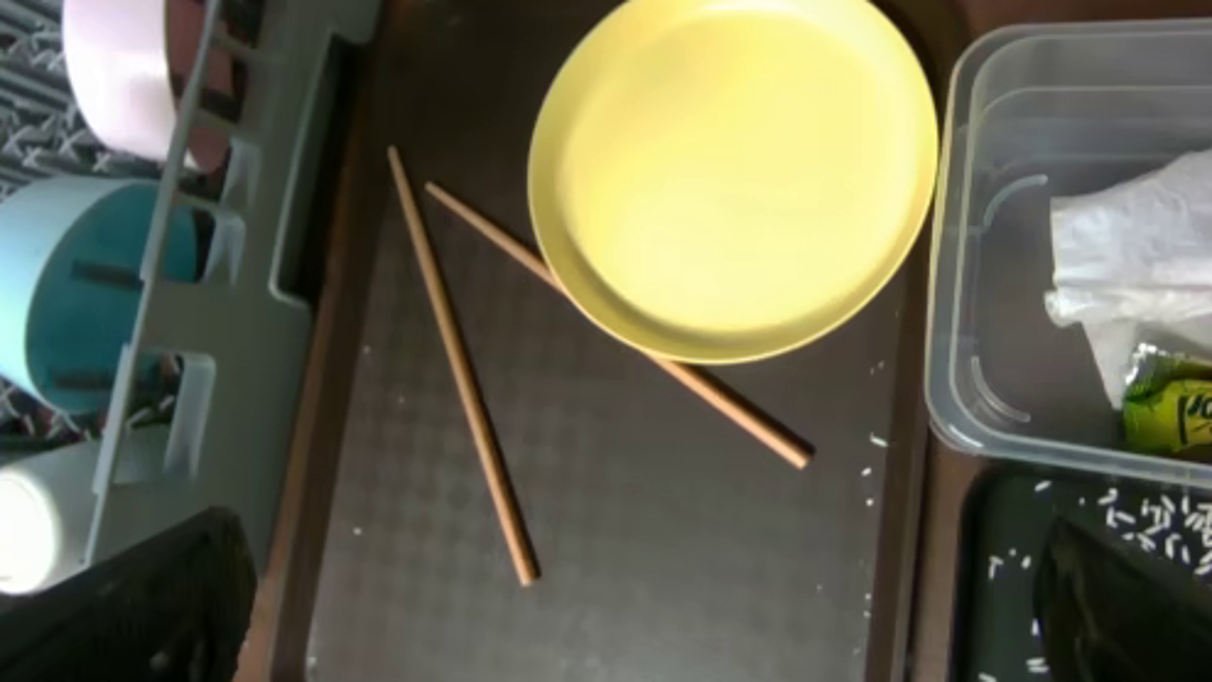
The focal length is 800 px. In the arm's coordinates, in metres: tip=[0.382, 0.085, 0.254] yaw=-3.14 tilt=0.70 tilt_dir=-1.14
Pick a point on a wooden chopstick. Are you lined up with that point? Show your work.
Wooden chopstick: at (791, 450)
Spot straight below the gripper: (839, 488)
Gap right in the picture ≈ -0.019 m
Gap up in the picture ≈ 0.016 m
Picture right, in the arm's axes = (cos(yaw), sin(yaw)) = (cos(-3.14), sin(-3.14)) = (-1.000, -0.002)
Picture up, in the arm's axes = (-sin(yaw), cos(yaw)) = (0.002, -1.000)
Move = gap right × picture right + gap up × picture up = -0.019 × (-1.000, -0.002) + 0.016 × (0.002, -1.000) = (0.019, -0.016) m
New position = tip + move = (0.382, 0.085) + (0.019, -0.016) = (0.401, 0.069) m
Distance to move = √(0.019² + (-0.016)²) = 0.025 m
Lined up (within 0.02 m)? 0.025 ≥ 0.02, so no
